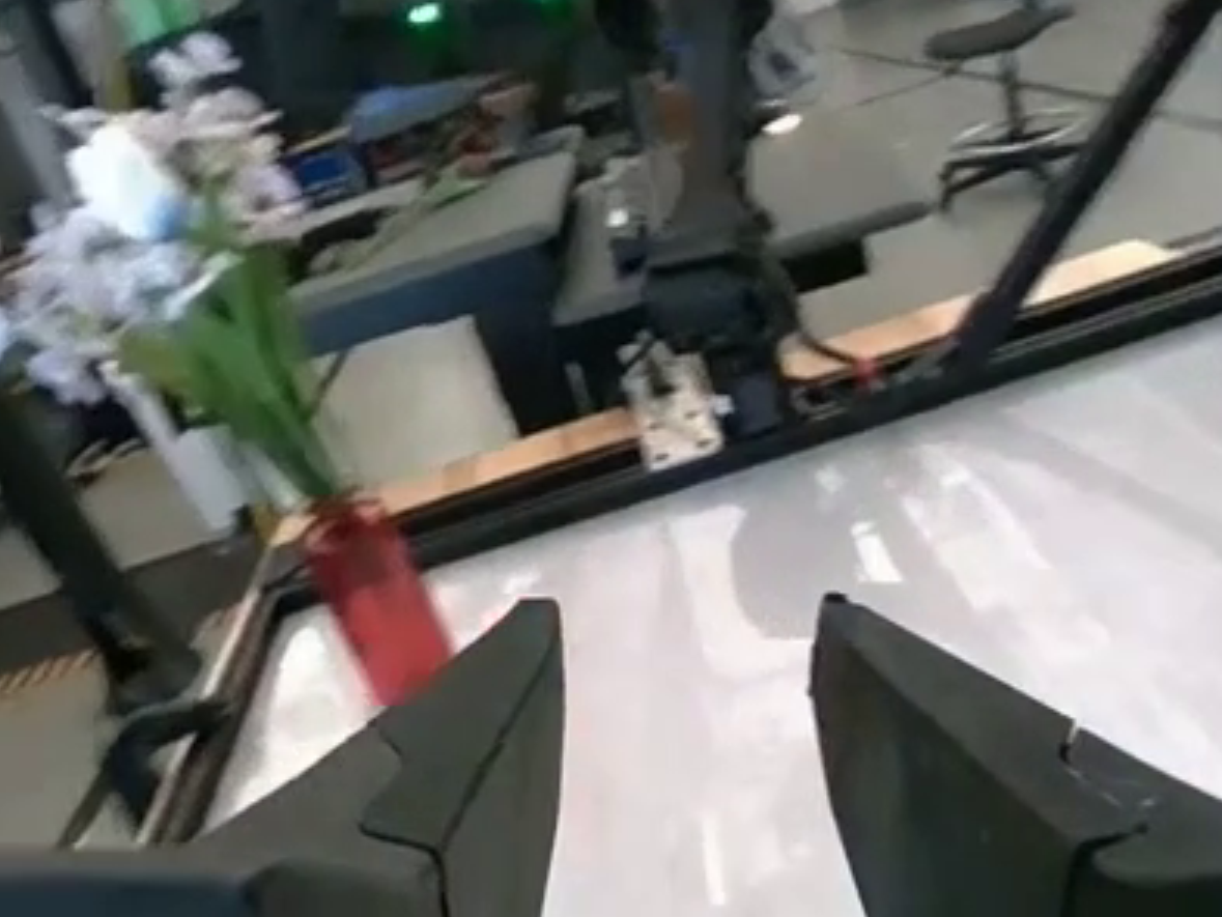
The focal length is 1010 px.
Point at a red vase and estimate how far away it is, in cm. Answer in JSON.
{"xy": [359, 551], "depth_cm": 52.1}
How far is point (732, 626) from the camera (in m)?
0.537
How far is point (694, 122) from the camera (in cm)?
64.2
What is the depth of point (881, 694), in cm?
8.4
